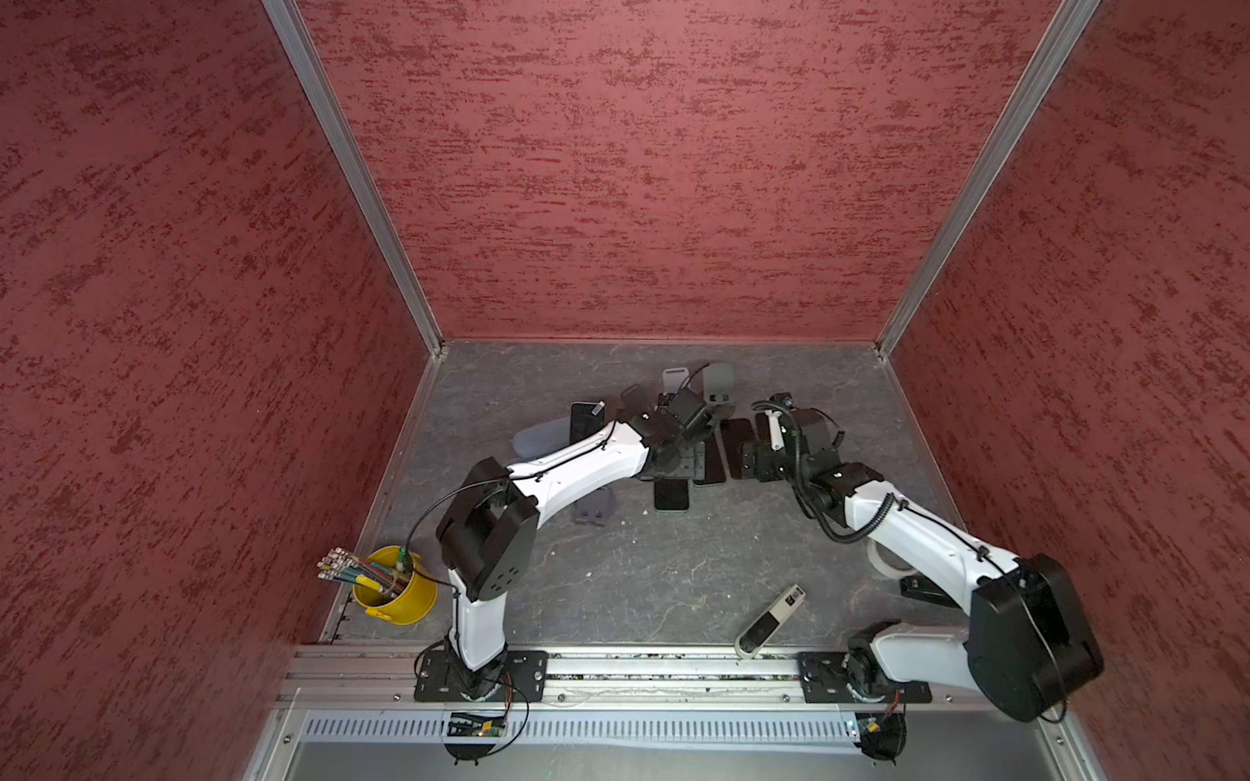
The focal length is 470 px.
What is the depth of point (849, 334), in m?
1.258
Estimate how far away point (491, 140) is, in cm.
86.2
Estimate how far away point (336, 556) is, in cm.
70.4
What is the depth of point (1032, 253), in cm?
81.3
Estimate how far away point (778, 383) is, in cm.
115.4
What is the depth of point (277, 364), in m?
0.727
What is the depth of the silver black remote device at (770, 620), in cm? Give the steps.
Edge pixels: (739, 656), (801, 585)
Physical span ≈ 15.8 cm
Apparent span = √((801 - 739)² + (656 - 585)²) = 94 px
Depth = focal length × physical span / apparent span = 470 × 15.8 / 94 = 79.0 cm
